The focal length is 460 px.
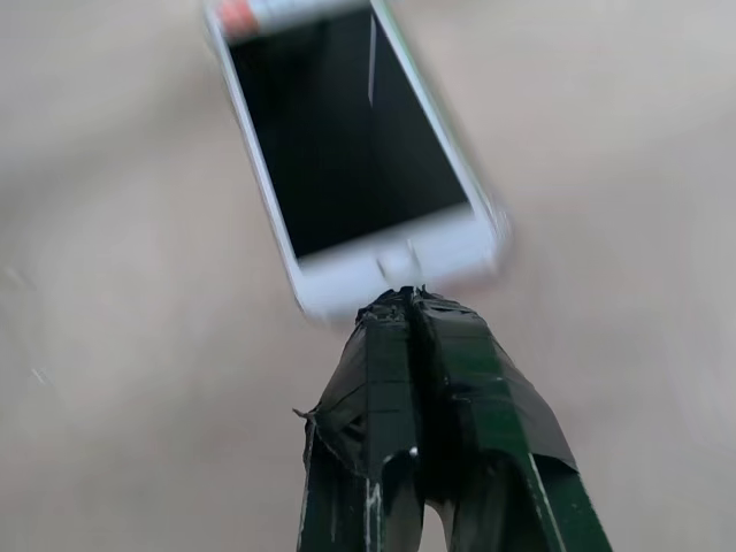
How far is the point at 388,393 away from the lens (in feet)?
0.203

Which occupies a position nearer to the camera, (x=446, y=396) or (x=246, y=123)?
(x=446, y=396)

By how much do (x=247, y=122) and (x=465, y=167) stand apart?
7.0 centimetres

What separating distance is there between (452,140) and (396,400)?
10.0 centimetres

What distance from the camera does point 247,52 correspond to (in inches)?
6.03

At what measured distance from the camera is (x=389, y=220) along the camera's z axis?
0.131 meters

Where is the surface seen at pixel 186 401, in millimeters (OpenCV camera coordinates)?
(-48, 35, 124)

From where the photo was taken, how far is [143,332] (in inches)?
5.26

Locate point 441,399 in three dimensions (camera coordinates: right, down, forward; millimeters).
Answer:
(11, 18, 64)

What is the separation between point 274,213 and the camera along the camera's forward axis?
13.4cm

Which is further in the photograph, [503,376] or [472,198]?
[472,198]

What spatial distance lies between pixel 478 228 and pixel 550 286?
2.5cm

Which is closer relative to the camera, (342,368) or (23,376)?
(342,368)

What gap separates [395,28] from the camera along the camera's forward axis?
15.3 centimetres

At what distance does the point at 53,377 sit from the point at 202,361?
0.046m

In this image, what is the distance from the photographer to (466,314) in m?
0.078

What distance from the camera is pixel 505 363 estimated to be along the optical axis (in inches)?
2.66

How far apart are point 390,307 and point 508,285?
5.3cm

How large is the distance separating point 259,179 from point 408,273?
54 mm

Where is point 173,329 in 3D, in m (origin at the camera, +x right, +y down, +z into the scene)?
(-0.056, 0.016, 0.133)

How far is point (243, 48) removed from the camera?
0.154 metres
